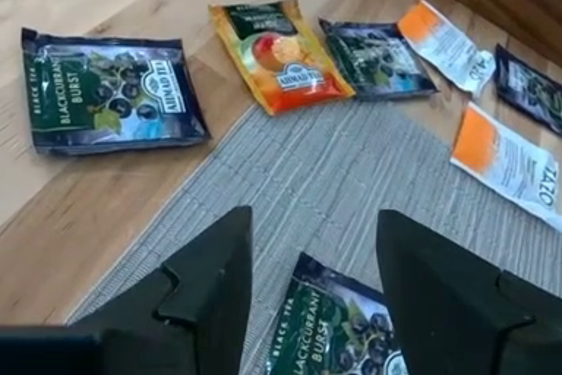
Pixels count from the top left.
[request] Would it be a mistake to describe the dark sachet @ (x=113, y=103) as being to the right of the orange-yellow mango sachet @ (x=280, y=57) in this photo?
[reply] yes
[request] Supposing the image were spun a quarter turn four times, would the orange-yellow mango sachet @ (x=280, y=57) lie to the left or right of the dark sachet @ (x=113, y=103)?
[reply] right
